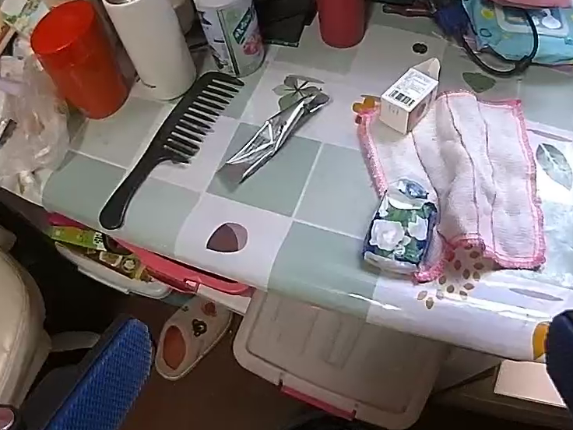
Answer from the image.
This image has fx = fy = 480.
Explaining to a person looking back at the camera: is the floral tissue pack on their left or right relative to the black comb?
left

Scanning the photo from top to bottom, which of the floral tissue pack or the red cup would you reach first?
the red cup

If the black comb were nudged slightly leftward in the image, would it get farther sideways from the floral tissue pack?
yes

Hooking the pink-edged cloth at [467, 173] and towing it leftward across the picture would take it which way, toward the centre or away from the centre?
toward the centre

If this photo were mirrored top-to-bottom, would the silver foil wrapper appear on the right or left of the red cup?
right

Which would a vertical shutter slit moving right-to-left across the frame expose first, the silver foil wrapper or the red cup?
the silver foil wrapper

